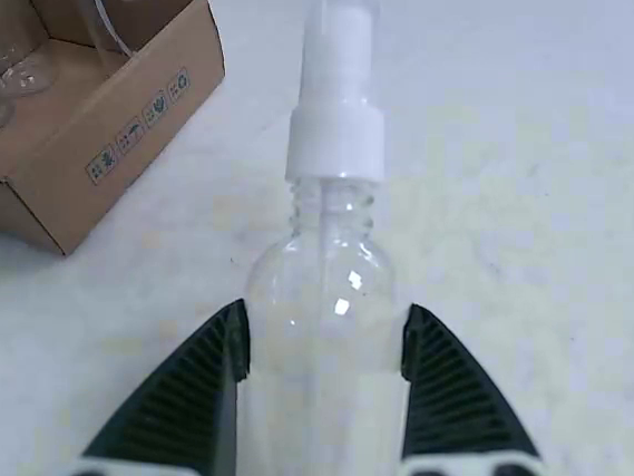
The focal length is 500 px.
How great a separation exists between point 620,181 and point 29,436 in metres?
0.281

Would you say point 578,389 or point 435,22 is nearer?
point 578,389

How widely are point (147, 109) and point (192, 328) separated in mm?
115

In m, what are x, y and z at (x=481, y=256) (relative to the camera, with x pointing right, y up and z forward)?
(0.074, -0.008, 0.222)

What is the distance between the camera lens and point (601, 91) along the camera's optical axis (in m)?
0.284

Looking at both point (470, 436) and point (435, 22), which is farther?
point (435, 22)

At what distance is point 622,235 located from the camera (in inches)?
8.85

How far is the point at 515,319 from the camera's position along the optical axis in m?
0.204

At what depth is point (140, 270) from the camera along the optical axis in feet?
0.761

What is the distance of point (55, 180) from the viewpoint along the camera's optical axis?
21.6cm

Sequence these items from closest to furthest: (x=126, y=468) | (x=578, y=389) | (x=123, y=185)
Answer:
(x=126, y=468) → (x=578, y=389) → (x=123, y=185)

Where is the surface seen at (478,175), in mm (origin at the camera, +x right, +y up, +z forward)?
(81, 31, 252)

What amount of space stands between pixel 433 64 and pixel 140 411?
10.98 inches

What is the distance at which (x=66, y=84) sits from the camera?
0.322 metres

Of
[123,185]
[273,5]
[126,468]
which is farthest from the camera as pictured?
[273,5]

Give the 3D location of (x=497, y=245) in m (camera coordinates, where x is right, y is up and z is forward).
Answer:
(0.082, -0.004, 0.226)

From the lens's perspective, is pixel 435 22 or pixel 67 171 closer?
pixel 67 171

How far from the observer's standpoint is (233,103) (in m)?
0.301

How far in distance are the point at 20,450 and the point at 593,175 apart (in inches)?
10.88

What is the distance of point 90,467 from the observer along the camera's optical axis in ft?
0.245

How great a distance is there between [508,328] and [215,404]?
0.142 m

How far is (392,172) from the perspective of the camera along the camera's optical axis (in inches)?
10.15

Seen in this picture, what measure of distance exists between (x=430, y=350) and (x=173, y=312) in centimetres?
13.7
